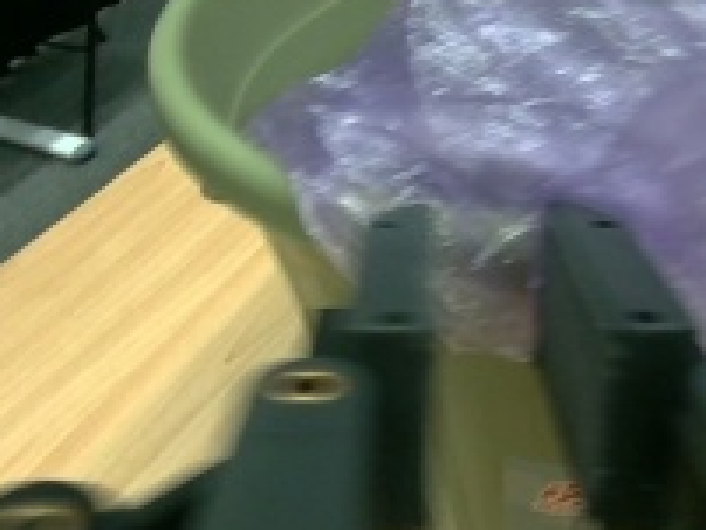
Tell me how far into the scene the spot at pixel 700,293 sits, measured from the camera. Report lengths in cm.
10.0 centimeters
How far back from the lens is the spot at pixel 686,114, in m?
0.108 meters
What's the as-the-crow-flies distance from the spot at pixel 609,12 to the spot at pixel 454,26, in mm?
27 millimeters
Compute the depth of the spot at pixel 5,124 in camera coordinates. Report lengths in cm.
193.4 centimeters
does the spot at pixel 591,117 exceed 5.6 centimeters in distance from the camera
yes
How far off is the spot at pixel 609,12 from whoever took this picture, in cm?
12.6 centimeters
